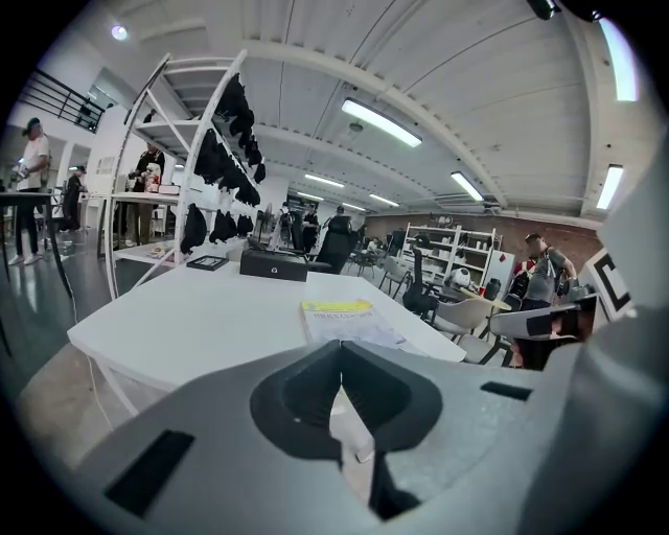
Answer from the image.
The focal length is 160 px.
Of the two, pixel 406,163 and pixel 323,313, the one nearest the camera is pixel 323,313.
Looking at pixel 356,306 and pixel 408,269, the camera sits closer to pixel 356,306.
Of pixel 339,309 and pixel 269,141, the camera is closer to pixel 339,309.
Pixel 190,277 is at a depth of 372 mm.
